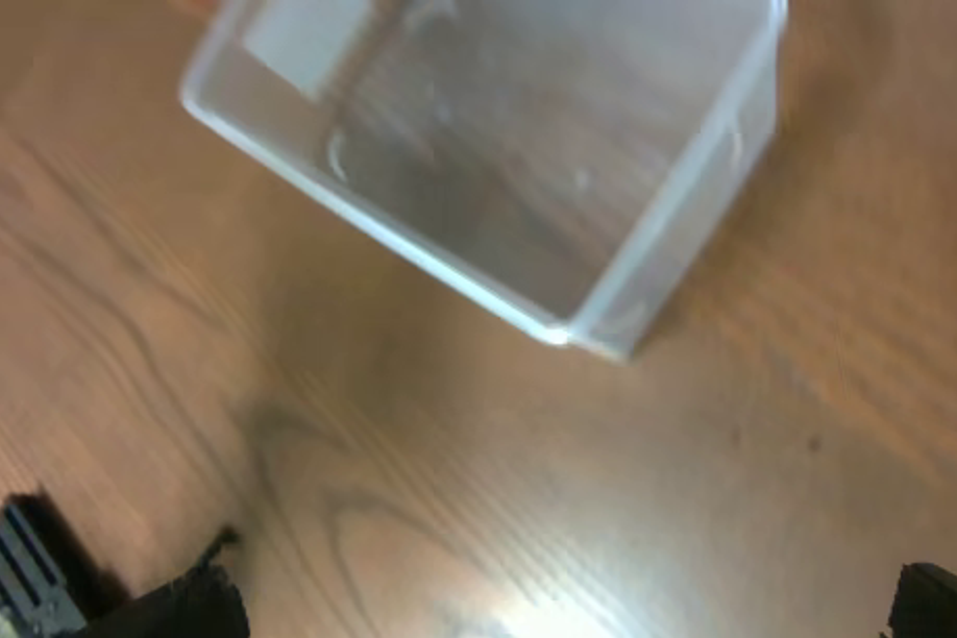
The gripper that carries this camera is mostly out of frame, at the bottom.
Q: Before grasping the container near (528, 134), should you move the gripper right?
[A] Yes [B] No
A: [B] No
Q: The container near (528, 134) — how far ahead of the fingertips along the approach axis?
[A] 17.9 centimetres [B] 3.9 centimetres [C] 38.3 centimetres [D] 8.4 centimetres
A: [C] 38.3 centimetres
